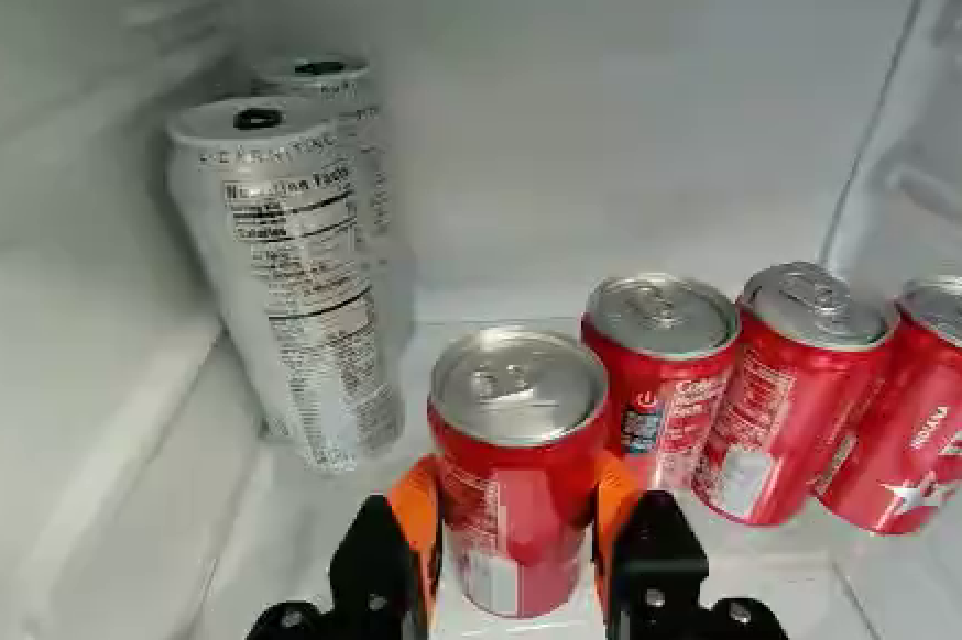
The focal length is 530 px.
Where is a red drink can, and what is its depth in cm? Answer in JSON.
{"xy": [520, 396], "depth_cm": 12.5}
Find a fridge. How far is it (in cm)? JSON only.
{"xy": [714, 58], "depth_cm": 29.2}
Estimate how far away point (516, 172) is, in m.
0.323
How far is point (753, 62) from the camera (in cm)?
29.4
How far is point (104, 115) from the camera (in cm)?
16.2
